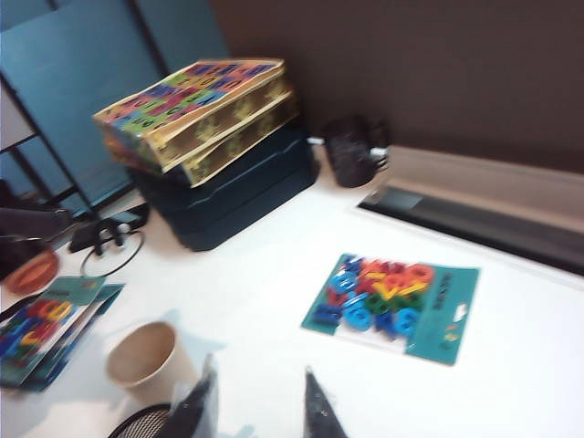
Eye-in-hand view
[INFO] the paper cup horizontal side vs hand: left
